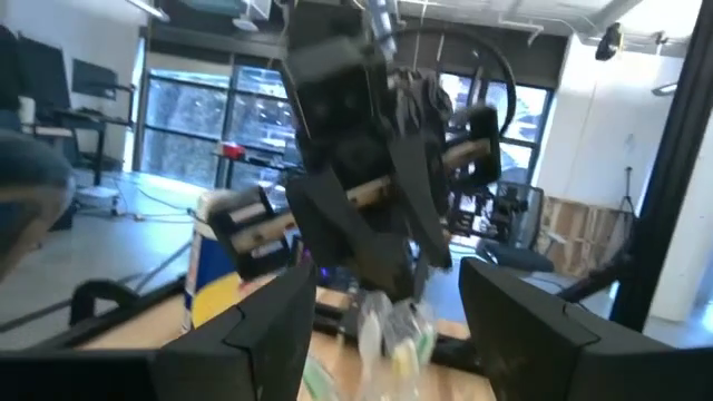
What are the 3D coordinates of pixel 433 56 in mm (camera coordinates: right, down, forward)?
(923, -1815, 4418)

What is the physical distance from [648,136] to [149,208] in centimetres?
558.9

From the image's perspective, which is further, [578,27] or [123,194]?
[123,194]

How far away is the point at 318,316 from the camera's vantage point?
0.635 metres

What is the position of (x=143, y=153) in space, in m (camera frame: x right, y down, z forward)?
(-3.030, -0.714, 5.032)

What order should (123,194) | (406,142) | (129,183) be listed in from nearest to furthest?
(406,142)
(123,194)
(129,183)

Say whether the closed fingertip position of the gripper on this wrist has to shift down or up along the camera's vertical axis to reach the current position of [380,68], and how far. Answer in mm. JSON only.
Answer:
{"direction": "up", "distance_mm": 96}

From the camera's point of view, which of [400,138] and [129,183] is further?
[129,183]

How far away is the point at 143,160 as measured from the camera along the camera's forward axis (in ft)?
16.558

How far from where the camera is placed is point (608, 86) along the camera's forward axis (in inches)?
156.32

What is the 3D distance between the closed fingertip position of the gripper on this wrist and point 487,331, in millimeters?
33

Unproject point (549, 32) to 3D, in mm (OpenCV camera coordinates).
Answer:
(2206, -1977, 4127)

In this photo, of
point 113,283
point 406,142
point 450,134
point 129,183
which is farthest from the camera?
point 129,183

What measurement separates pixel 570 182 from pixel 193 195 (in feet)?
15.346

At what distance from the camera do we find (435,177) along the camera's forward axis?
8.30 inches

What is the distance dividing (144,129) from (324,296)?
5.303m

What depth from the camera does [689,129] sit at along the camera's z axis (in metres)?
0.485

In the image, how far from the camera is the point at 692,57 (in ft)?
1.594

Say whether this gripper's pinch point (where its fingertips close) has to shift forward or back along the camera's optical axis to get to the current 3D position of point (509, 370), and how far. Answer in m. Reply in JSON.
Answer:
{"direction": "back", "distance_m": 0.031}

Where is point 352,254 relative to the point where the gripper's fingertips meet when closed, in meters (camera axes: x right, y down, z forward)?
(-0.013, 0.008, 0.086)

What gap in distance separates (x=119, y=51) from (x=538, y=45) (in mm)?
5148

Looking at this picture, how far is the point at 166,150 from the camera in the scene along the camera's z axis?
4.986 meters

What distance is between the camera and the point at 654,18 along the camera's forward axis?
3.527 metres

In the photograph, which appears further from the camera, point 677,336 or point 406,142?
point 677,336

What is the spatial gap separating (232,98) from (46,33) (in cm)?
193.4

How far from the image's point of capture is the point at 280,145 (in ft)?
15.623

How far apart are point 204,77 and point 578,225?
198.67 inches
